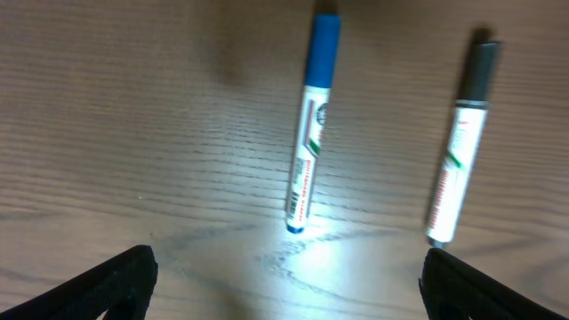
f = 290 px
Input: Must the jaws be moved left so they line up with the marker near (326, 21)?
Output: No.
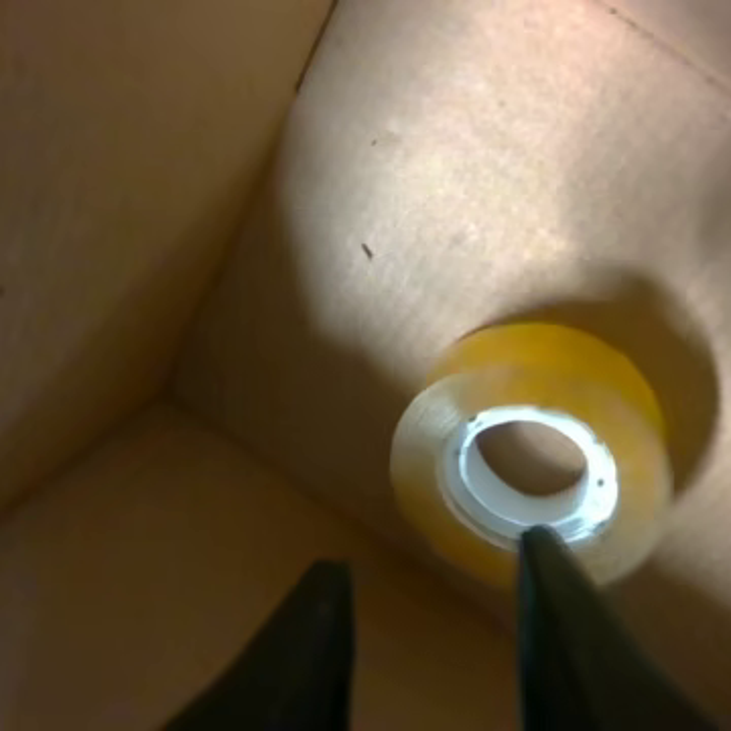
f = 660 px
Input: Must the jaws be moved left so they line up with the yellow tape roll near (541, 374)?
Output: No.
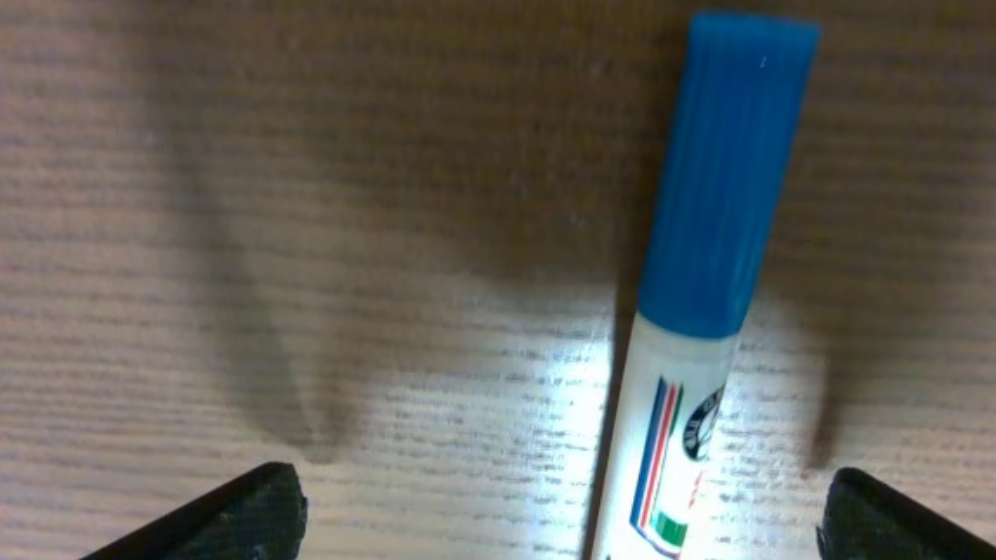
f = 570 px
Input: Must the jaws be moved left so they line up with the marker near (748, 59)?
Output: No.
